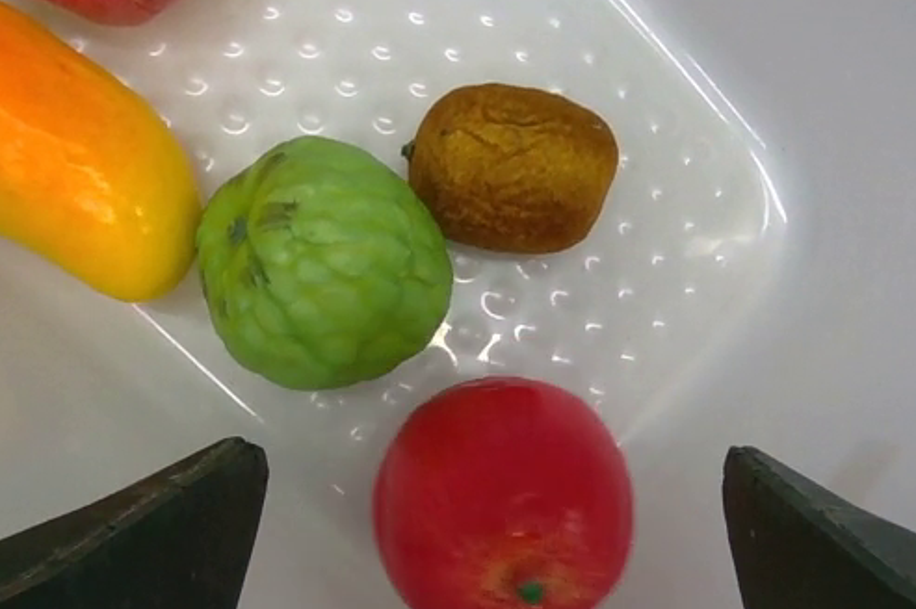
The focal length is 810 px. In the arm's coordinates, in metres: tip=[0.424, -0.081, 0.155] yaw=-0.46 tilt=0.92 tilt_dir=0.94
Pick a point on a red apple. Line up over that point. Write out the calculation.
Red apple: at (504, 511)
Spot straight below the gripper: (443, 435)
Error right in the picture ≈ 0.013 m
Error up in the picture ≈ -0.017 m
Picture right, in the arm's axes = (cos(yaw), sin(yaw)) = (cos(-0.46), sin(-0.46)) = (0.896, -0.444)
Picture up, in the arm's axes = (-sin(yaw), cos(yaw)) = (0.444, 0.896)
Move = error right × picture right + error up × picture up = 0.013 × (0.896, -0.444) + (-0.017) × (0.444, 0.896) = (0.004, -0.021) m
New position = tip + move = (0.424, -0.081) + (0.004, -0.021) = (0.428, -0.102) m
Length of the move = √(0.004² + (-0.021)²) = 0.021 m
Lined up already (within 0.02 m)? 0.021 ≥ 0.02, so no
